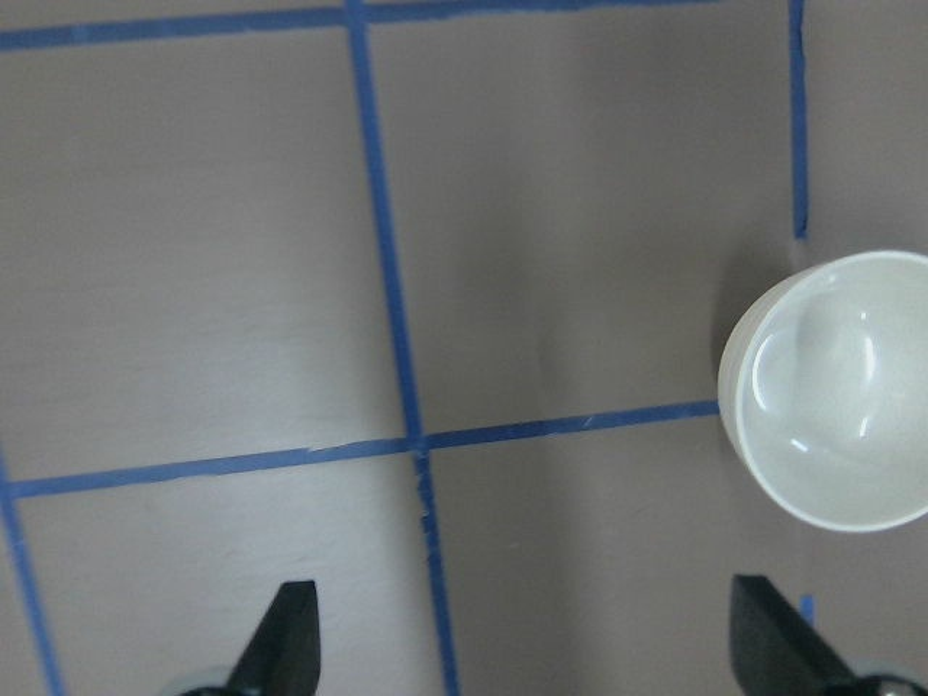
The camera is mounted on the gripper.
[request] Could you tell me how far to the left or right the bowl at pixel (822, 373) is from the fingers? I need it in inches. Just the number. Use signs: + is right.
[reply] 8.0
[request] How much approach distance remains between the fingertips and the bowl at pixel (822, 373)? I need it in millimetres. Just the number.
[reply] 255
